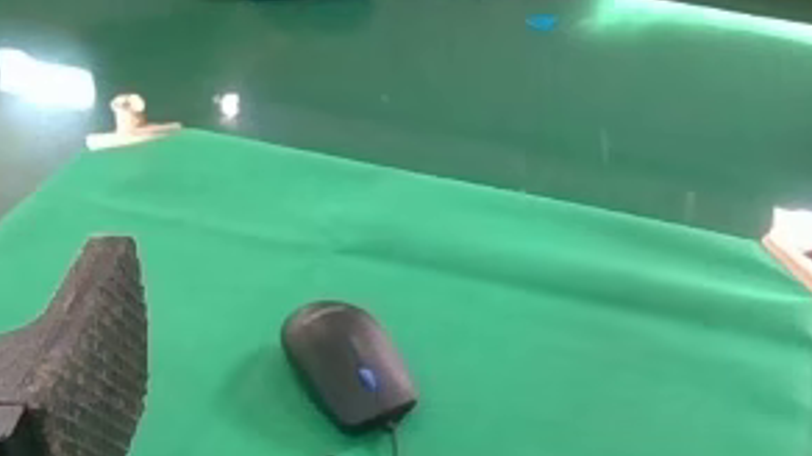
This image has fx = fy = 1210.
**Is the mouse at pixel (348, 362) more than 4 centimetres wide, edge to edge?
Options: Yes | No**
Yes

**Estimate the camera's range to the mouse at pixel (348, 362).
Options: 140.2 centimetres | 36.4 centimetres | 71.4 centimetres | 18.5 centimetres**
71.4 centimetres

